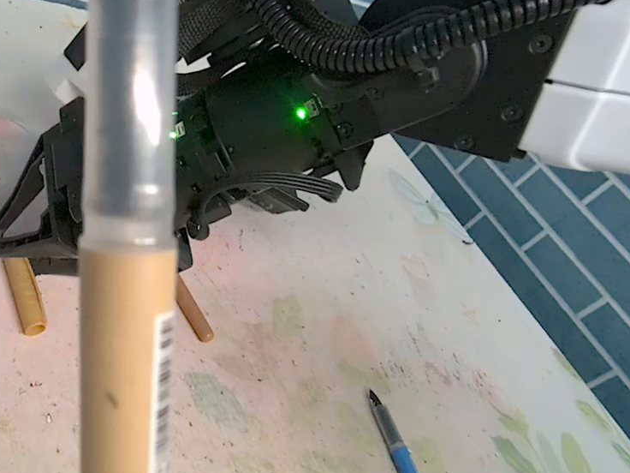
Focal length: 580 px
From the lens, the spot at x=521, y=31 is about 20.9 cm away.
A straight line from the spot at x=343, y=321 to the spot at x=515, y=52 would be 34.2 cm long.
From the spot at x=521, y=31 to the spot at x=555, y=84 it is 1.9 cm.
The spot at x=627, y=307 and the spot at x=536, y=111 sit about 62.7 cm from each other.
